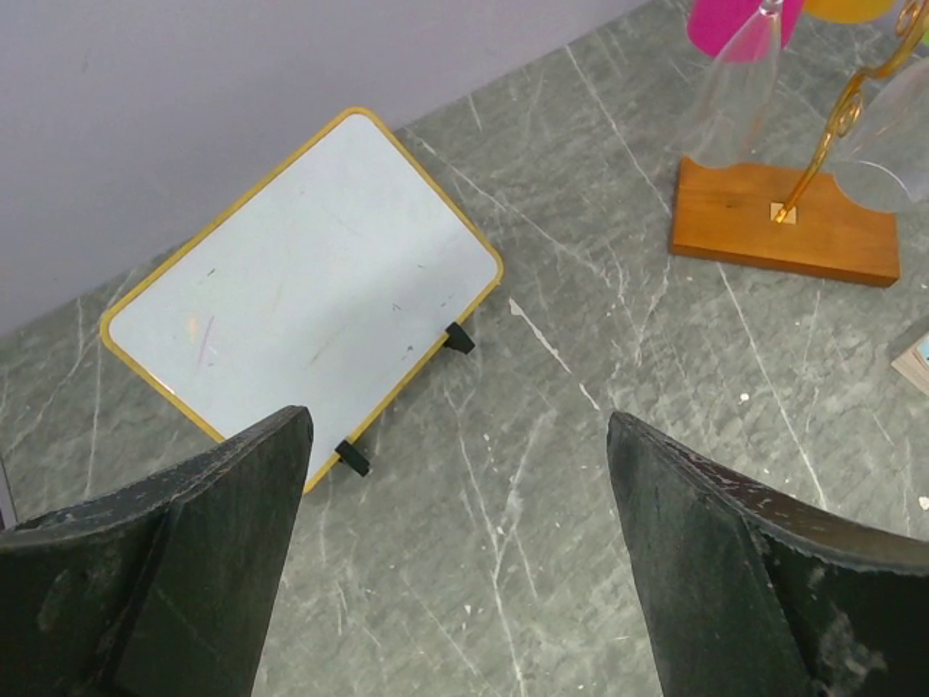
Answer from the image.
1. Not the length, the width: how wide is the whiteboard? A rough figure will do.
About 0.21 m
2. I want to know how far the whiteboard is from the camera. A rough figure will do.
About 0.49 m
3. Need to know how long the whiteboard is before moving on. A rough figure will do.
About 0.30 m
